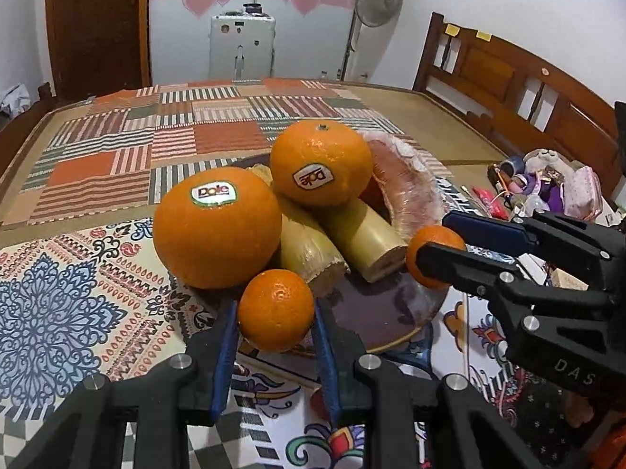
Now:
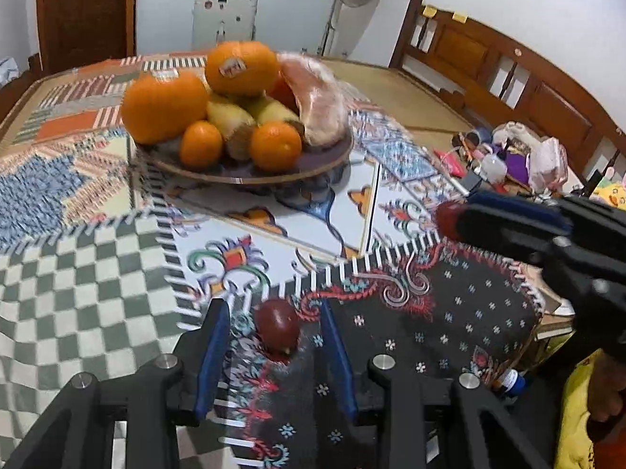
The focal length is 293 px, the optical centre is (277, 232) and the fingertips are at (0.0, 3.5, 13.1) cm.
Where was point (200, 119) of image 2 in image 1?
[273, 259]
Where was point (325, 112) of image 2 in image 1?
[421, 216]
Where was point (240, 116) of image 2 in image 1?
[325, 252]
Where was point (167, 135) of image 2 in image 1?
[228, 283]
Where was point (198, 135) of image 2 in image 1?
[277, 300]
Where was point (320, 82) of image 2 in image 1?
[412, 173]
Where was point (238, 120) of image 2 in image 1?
[323, 260]
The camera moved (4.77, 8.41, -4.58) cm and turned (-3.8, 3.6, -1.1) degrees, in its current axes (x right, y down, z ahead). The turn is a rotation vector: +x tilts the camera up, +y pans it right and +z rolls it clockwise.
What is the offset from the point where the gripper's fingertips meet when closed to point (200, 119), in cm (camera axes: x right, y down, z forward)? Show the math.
Match in image 1: (273, 259)
Lens distortion: too large to triangulate
Depth by eye: about 20.1 cm
Right of the camera: about -5.7 cm
Down from the camera: about -8.4 cm
Offset = (right, down, depth) - fingertips = (-5.7, -8.4, 20.1) - (0.0, 3.5, 13.1) = (-5.7, -11.9, 7.0) cm
Is that point where the fingertips would close? no
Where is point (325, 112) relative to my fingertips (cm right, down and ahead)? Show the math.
Match in image 1: (421, 216)
Lens distortion: too large to triangulate
Depth by eye: about 23.9 cm
Right of the camera: about 4.2 cm
Down from the camera: about -10.5 cm
Offset = (right, down, depth) - fingertips = (4.2, -10.5, 23.9) - (0.0, 3.5, 13.1) = (4.2, -14.0, 10.8) cm
Is that point where the fingertips would close? no
